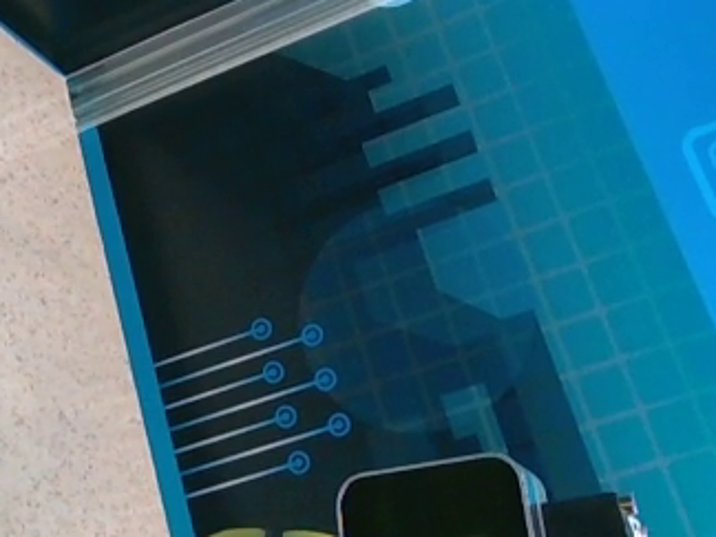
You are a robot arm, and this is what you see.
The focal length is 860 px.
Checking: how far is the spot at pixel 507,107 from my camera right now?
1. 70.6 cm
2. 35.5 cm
1
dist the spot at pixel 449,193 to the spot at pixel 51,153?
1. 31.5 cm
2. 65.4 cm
1
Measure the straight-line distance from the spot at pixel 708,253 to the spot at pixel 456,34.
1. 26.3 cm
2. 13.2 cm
1
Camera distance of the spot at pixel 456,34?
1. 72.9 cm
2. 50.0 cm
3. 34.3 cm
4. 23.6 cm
1
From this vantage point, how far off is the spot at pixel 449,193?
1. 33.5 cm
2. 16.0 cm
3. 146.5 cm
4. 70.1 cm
4
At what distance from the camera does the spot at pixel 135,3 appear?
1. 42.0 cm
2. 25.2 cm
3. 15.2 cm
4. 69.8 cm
4
